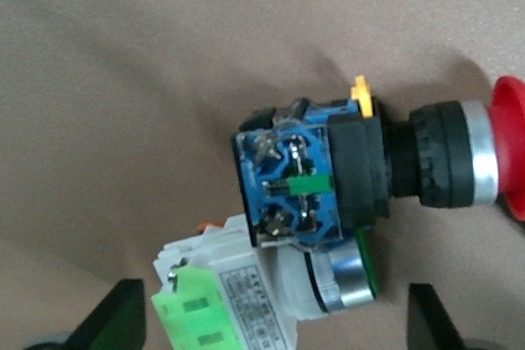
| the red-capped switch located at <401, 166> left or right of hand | Right. |
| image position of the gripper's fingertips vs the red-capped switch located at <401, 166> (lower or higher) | Lower. |
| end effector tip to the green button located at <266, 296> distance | 37 mm. |
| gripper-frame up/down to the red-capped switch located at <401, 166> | Up by 57 mm. |
